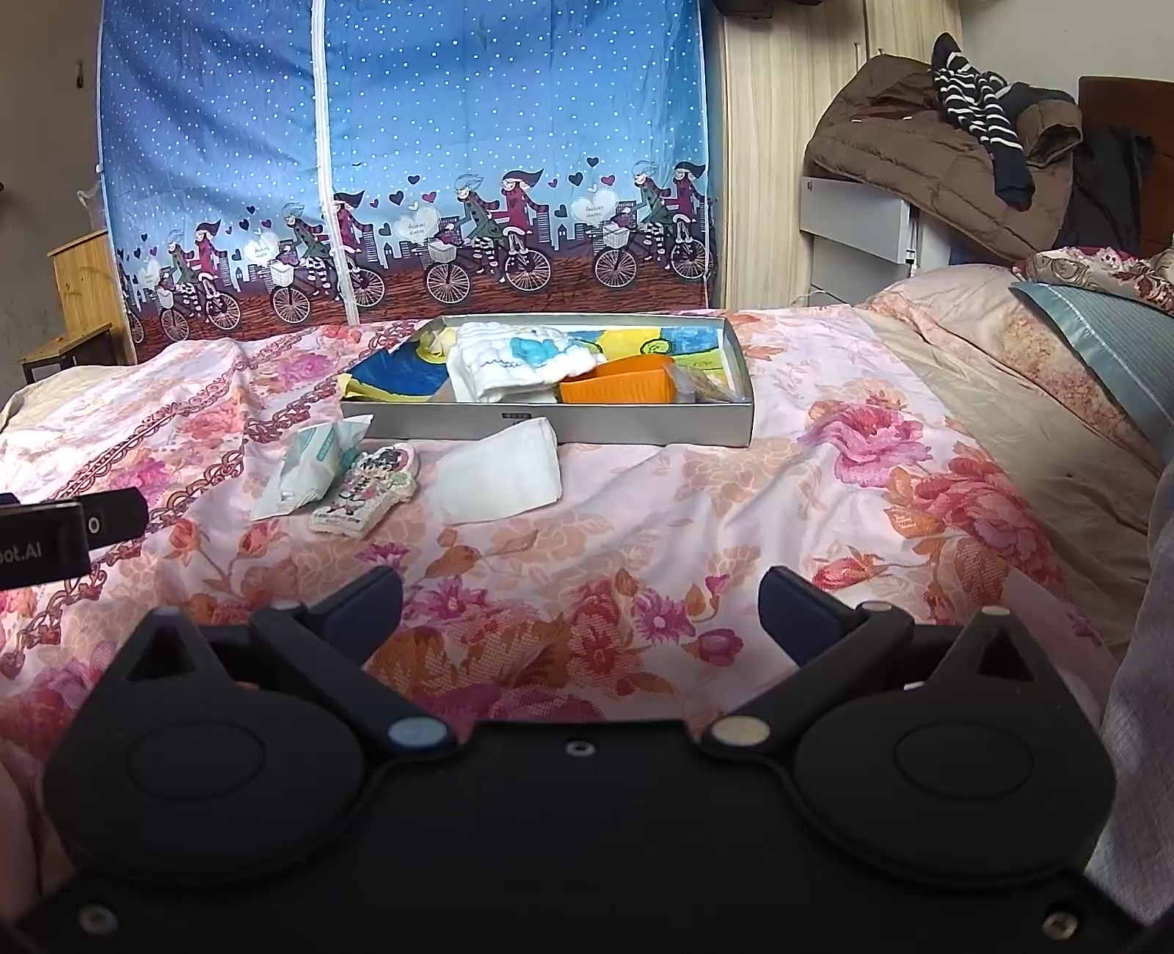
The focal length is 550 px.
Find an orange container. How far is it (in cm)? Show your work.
Location: (637, 379)
Edge pixels: (562, 381), (672, 378)
Apparent size = √((672 - 562)² + (381 - 378)²) = 110 px
Physical size ≈ 8.8 cm
Distance = focal length · physical size / apparent size = 550 · 8.8 / 110 = 44.0 cm
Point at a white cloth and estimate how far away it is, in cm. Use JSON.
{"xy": [495, 359], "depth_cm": 42.8}
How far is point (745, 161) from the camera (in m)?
1.035
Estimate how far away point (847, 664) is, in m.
0.070
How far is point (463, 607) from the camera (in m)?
0.272
